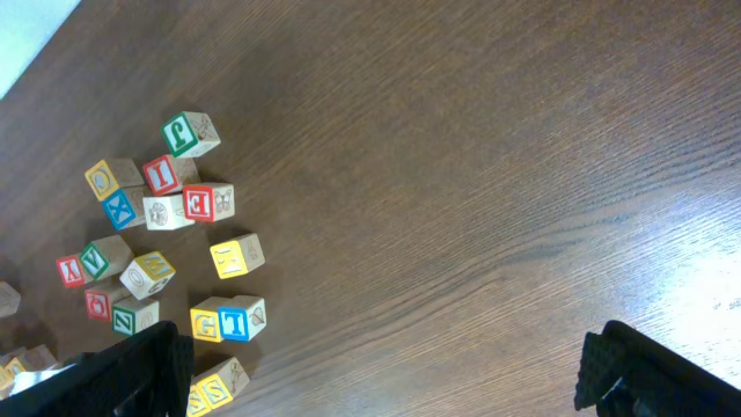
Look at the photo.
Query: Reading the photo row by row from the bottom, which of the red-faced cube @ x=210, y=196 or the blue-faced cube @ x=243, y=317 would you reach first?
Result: the blue-faced cube
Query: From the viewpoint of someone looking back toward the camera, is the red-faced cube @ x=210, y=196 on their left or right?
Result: right
